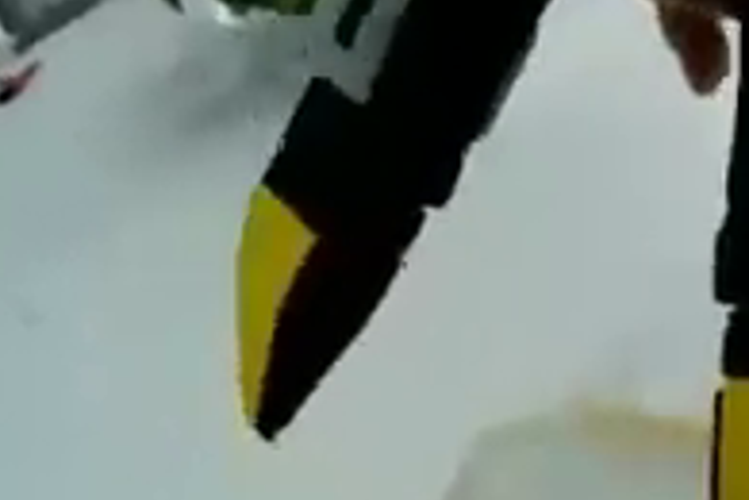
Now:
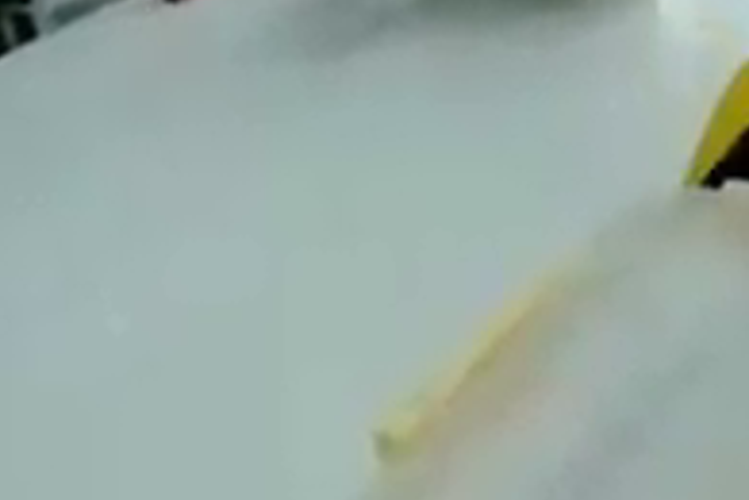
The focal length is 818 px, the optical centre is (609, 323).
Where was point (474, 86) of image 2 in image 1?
hidden
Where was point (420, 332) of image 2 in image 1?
out of view
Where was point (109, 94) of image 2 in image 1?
out of view
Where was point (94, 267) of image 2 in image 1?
out of view
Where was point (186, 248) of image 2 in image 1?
[39, 469]
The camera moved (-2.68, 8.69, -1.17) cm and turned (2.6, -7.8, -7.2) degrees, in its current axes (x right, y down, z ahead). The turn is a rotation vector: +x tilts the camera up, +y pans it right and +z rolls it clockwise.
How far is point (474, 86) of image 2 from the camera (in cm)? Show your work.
Match in image 1: hidden, so can't triangulate
Depth ≈ 48.4 cm
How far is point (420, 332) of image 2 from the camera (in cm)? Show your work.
Match in image 1: out of view, so can't triangulate
Depth ≈ 29.4 cm
